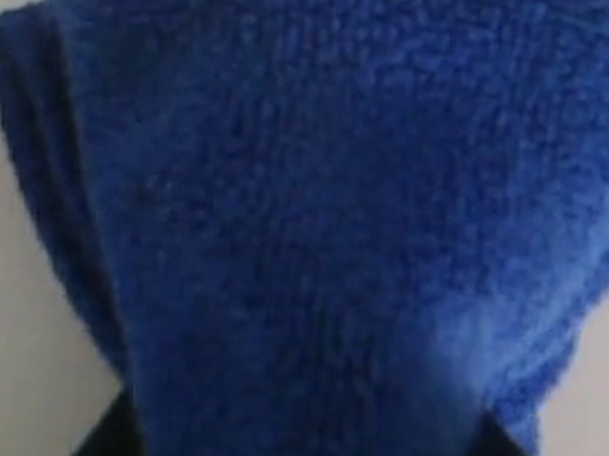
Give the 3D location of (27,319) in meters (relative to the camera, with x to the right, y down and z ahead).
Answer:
(-0.034, 0.011, 0.133)

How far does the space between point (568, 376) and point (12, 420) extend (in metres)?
0.074

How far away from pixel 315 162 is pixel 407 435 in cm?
2.2

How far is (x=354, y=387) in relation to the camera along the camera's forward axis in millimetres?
82

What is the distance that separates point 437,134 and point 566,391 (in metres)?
0.076

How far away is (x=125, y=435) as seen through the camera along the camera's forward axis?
105mm

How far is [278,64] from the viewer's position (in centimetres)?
8.2

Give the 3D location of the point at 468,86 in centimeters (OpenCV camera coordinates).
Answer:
(1.3, -1.1, 8.5)

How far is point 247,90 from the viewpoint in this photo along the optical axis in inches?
3.22

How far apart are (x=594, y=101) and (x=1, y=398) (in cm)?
8.1

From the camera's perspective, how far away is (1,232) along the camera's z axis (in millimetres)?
131

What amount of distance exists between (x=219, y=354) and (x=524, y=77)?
0.033 metres

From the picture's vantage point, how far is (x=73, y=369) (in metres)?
0.135

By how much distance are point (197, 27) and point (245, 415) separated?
30 mm

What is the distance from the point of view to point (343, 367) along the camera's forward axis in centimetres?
8.2

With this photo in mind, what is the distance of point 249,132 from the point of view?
82 mm

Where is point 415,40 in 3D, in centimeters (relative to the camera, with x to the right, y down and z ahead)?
(0.9, -1.5, 8.4)

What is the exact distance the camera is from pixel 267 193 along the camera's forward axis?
3.22 inches
